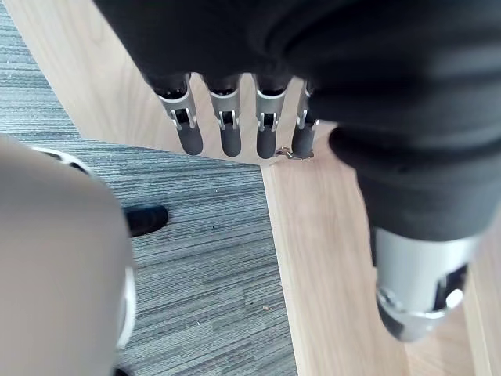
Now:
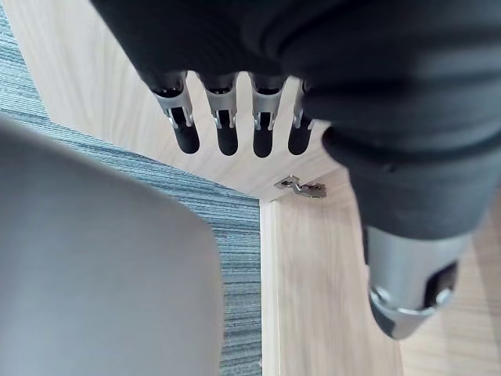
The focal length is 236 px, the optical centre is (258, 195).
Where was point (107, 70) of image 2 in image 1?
[130, 105]
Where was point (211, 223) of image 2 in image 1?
[224, 192]
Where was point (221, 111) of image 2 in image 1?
on the gripper
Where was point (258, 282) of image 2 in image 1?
[270, 229]
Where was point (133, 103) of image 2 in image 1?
[151, 121]
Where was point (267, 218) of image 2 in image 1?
[268, 179]
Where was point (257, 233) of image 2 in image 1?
[262, 192]
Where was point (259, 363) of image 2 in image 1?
[279, 283]
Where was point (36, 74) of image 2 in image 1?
[72, 113]
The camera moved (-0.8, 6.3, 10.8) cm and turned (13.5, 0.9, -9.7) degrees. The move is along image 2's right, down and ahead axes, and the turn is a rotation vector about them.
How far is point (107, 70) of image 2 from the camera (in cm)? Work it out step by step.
In image 1: (130, 105)
Lens distortion: small
Corrected for the turn = (130, 105) rotated by (-13.5, -0.9, 9.7) degrees = (146, 145)
Parallax in y = 145 - 70 = 75 px
Pixels from centre = 145 - 195 = -50 px
Depth = (focal length × move down - pixels from centre × move ahead) / parallax = (236 × 6.3 - (-50) × 10.8) / 75 = (1486.8 - (-540)) / 75 = 2026.8 / 75 = 27.0 cm
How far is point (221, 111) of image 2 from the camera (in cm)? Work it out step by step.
In image 1: it moves with the camera, so can't triangulate
Estimated depth ≈ 14.2 cm
